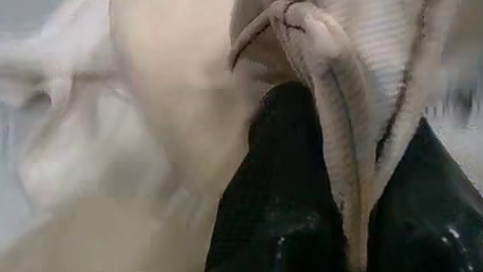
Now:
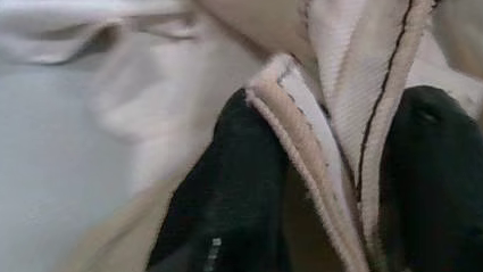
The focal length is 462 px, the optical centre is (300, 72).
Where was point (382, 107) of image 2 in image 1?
moved
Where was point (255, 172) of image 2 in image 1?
on the gripper
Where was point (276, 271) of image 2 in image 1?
on the gripper
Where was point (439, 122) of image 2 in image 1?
on the gripper
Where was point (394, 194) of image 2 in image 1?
on the gripper
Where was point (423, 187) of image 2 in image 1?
on the gripper
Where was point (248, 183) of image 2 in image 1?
on the gripper
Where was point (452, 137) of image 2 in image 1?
on the gripper
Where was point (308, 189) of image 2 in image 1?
on the gripper
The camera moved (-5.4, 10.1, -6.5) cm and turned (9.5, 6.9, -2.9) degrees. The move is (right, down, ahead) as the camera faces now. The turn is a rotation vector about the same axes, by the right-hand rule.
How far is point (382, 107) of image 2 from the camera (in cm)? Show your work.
Match in image 1: it moved, so can't triangulate
Depth ≈ 7.2 cm
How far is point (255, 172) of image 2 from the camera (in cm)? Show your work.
Match in image 1: it moves with the camera, so can't triangulate
Depth ≈ 6.6 cm
